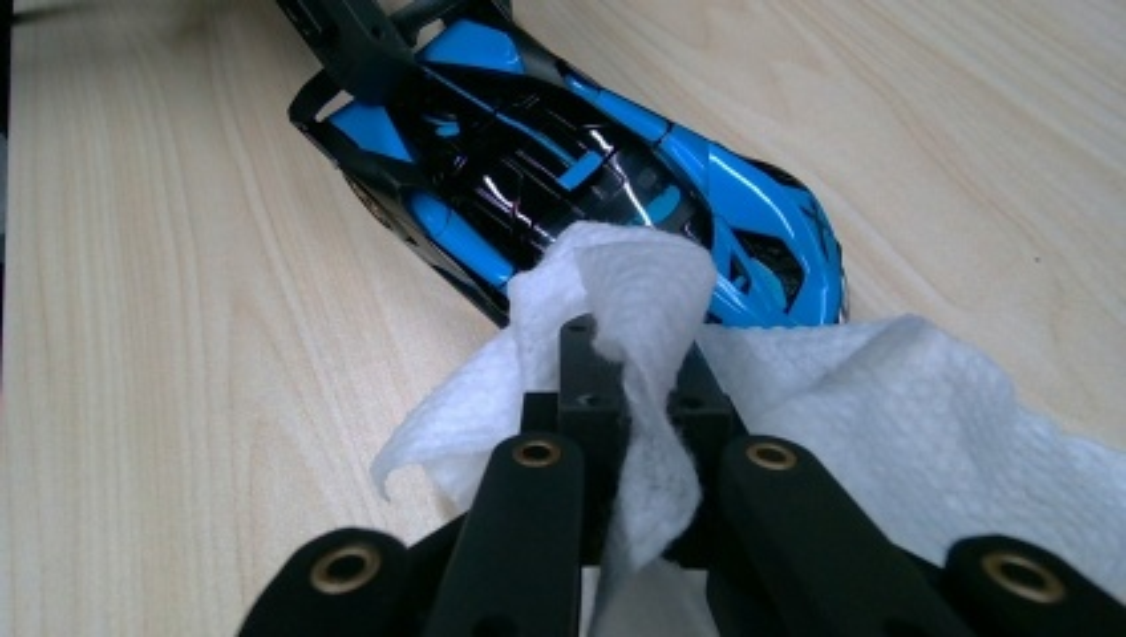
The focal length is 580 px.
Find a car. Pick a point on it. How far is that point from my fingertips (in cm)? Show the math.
Where the fingertips would meet: pixel (608, 352), depth ≈ 11.2 cm
Car: pixel (489, 152), depth ≈ 14.3 cm
Forward = object depth - fingertip depth = 14.3 - 11.2 = 3.1 cm
Right of the fingertips ≈ -2.7 cm
Down from the fingertips ≈ -4.8 cm
Straight-line distance = √(forward² + right² + down²) = √(3.1² + (-2.7)² + (-4.8)²) = 6.3 cm
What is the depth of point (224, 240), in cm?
17.9
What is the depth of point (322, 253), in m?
0.171
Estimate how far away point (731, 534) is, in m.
0.063
